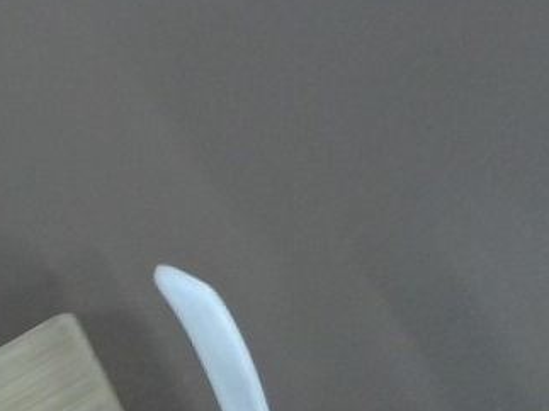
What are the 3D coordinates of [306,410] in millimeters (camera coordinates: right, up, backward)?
(8, -52, -206)

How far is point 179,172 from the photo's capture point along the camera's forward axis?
20.5 centimetres

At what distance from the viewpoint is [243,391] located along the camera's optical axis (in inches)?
7.23

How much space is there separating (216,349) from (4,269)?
0.057 metres

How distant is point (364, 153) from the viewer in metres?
0.213

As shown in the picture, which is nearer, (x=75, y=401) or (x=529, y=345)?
(x=75, y=401)

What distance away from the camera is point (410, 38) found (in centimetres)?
21.8

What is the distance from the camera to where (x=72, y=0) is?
0.204 meters

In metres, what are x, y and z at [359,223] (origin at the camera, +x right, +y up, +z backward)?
(0.022, -0.005, -0.212)

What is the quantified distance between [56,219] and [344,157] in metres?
0.077

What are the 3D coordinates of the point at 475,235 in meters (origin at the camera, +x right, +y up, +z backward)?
(0.053, -0.008, -0.217)

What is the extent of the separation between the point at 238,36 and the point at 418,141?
0.056 meters

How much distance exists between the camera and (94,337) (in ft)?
0.650

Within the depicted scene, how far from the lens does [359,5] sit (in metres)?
0.216

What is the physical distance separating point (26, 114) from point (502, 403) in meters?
0.145

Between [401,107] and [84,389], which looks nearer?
[84,389]

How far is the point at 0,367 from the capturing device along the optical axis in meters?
0.180

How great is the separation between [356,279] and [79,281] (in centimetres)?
7.1

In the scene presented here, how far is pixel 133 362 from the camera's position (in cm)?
19.9

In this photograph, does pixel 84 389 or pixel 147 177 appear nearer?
pixel 84 389

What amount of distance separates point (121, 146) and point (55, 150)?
17 millimetres
